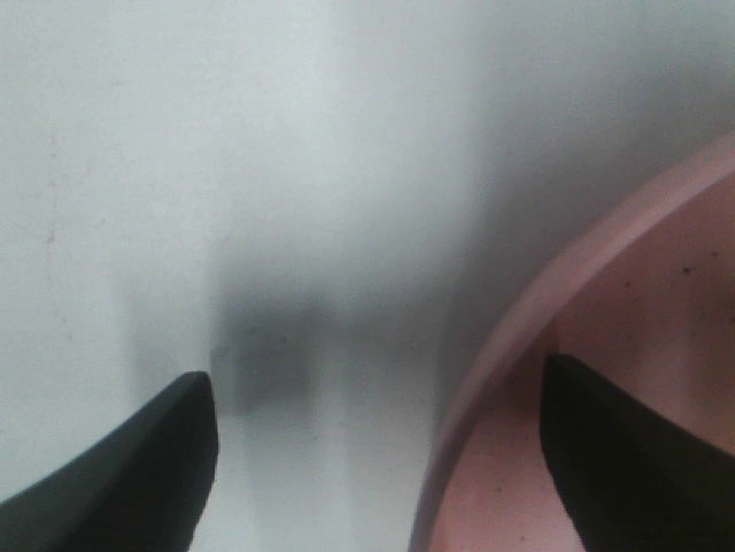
The photo places the spot at column 97, row 536 at a depth of 8.2 centimetres.
The spot at column 97, row 536 and the spot at column 133, row 173 sit about 6.9 centimetres from each other.
Relative to the camera, the spot at column 157, row 328 sits at a depth of 12.7 centimetres.
In camera coordinates, the spot at column 94, row 171 has a depth of 12.0 centimetres.
The distance of the spot at column 271, row 435 from the spot at column 94, row 171 is about 7.0 centimetres.
Seen from the camera, the spot at column 280, row 439 lies at a depth of 13.4 centimetres.
The camera's distance to the spot at column 271, row 435 comes out to 13.4 centimetres.
